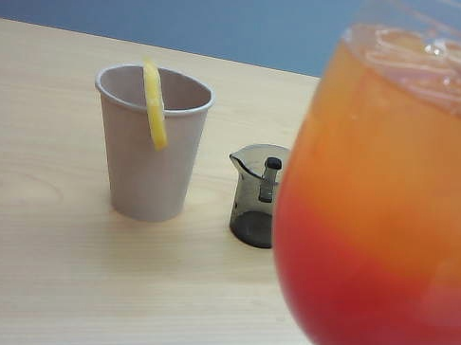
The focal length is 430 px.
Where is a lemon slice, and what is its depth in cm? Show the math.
Pixel: (154, 97)
Edge pixels: (148, 58), (160, 148)
Apparent size = √((160 − 148)² + (148 − 58)²) = 91 px
Physical size ≈ 5.0 cm
Distance = focal length × physical size / apparent size = 430 × 5.0 / 91 = 23.6 cm
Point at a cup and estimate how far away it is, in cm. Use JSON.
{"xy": [149, 179], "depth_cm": 29.4}
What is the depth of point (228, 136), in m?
0.466
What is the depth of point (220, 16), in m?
0.636
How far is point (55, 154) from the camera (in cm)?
35.8
